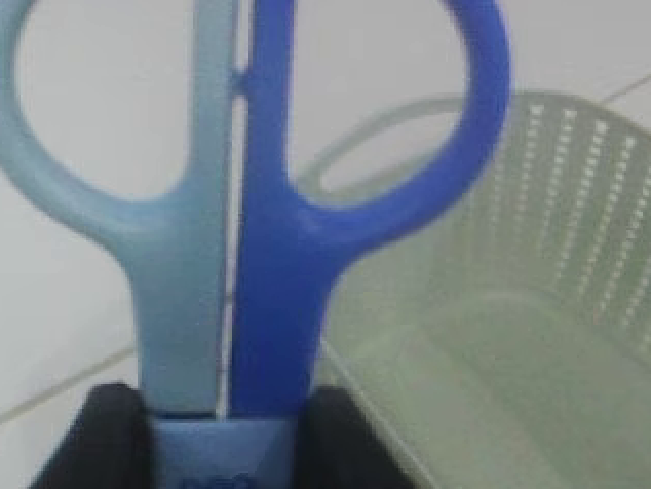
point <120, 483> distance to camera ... 9.3 cm.
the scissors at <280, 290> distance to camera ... 10.6 cm.
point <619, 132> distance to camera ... 39.3 cm.
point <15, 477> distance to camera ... 37.2 cm.
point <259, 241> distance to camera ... 10.4 cm.
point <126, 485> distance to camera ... 9.5 cm.
